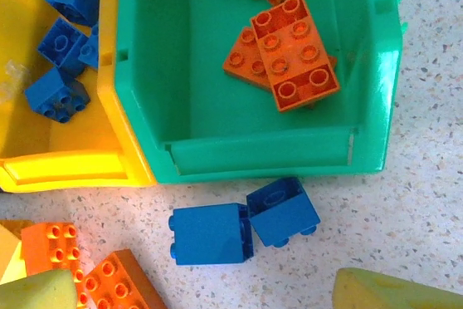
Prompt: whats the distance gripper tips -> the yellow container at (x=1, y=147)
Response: Roughly 190 millimeters.

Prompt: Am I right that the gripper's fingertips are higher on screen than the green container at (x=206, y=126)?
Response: No.

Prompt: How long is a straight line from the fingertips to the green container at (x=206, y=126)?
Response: Roughly 138 millimeters.

